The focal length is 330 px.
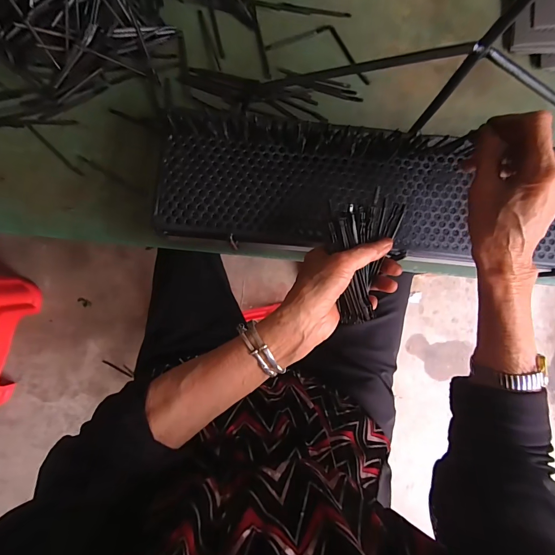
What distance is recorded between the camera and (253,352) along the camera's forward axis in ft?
0.956

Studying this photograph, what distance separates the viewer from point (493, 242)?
28.6 cm

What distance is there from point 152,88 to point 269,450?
50.0cm

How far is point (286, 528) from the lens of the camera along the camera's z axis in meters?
0.234

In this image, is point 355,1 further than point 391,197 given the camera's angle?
Yes

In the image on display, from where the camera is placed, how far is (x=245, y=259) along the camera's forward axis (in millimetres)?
1084

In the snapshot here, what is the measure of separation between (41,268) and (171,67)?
0.850 m

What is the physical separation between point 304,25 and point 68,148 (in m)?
0.392

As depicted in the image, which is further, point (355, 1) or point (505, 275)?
point (355, 1)

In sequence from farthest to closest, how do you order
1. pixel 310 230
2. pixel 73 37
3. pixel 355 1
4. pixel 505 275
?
pixel 355 1
pixel 73 37
pixel 310 230
pixel 505 275

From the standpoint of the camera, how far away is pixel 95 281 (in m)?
1.035

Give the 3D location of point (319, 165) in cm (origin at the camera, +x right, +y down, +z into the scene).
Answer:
(5.0, -13.3, 38.9)

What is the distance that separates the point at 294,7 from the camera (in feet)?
1.605

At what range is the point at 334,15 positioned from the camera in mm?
495

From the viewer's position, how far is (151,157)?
47.5 centimetres

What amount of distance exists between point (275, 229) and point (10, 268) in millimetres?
1034

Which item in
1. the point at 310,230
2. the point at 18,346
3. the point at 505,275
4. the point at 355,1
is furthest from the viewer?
the point at 18,346

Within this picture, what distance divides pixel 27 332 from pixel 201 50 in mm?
1002

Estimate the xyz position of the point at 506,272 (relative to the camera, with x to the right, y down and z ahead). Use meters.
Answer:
(0.202, -0.005, 0.290)

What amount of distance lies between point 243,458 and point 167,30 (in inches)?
22.45

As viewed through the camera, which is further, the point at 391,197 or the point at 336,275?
the point at 391,197

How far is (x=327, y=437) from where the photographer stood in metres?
0.376

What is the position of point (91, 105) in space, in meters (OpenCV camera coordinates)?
(-0.268, -0.248, 0.468)
